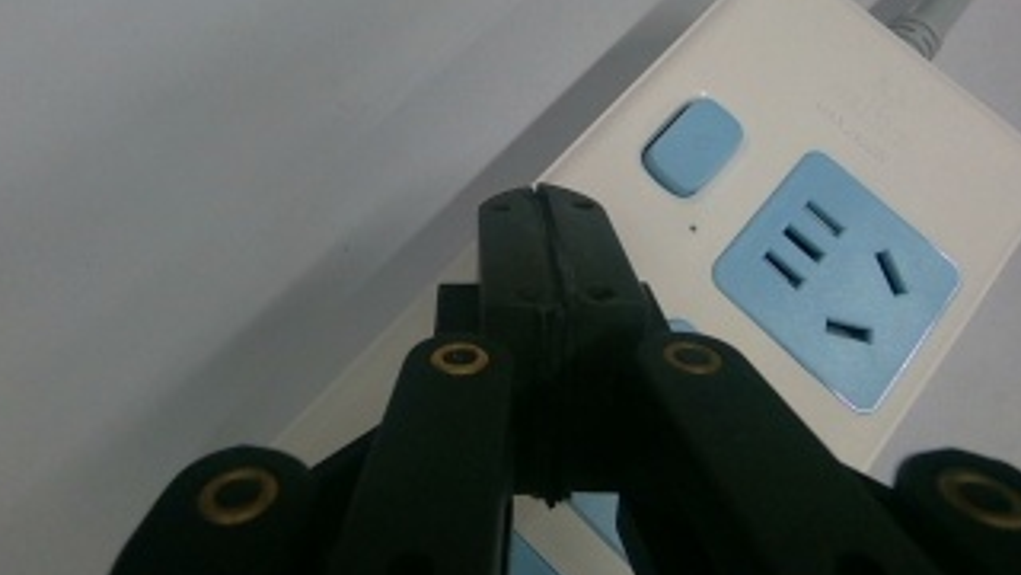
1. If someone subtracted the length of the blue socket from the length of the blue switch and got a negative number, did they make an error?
no
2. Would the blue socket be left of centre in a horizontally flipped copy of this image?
yes
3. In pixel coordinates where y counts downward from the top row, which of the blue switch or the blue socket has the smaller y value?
the blue switch
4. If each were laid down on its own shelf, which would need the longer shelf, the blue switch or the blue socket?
the blue socket
